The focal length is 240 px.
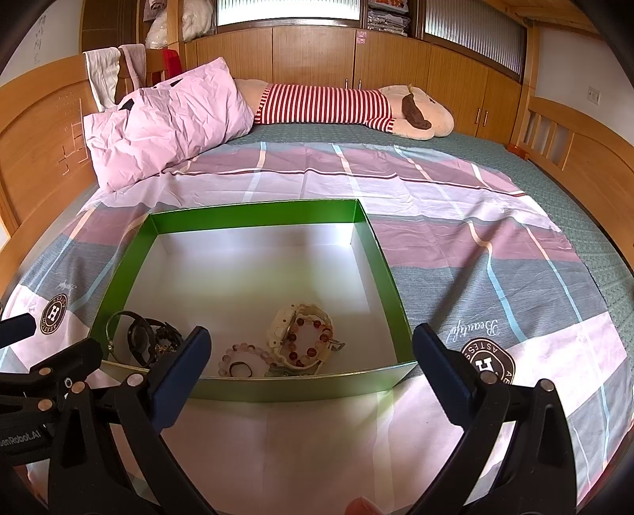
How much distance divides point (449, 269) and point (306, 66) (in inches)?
43.38

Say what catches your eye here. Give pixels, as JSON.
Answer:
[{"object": "red bead bracelet", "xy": [309, 337]}, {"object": "pink bead bracelet", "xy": [242, 359]}]

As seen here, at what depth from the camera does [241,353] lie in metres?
0.219

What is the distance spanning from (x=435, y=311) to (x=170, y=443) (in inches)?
12.35

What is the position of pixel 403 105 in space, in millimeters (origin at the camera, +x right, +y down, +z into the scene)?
(353, -594, 767)

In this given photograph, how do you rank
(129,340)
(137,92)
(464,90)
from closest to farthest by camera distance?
1. (129,340)
2. (137,92)
3. (464,90)

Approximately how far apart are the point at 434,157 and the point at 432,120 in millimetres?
324

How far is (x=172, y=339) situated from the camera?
21.6 centimetres

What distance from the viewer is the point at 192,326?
0.238 meters

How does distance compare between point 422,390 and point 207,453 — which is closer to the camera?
point 207,453

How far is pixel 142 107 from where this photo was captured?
43.9 centimetres

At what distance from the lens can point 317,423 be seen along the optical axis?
17.4cm

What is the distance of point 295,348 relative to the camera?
20.4 centimetres

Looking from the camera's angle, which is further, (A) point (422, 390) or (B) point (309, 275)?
(B) point (309, 275)

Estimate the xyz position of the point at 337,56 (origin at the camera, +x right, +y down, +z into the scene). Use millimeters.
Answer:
(115, -938, 846)

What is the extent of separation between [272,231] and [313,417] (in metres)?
0.221

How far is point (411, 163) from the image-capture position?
1.922ft

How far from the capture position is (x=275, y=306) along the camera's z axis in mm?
263
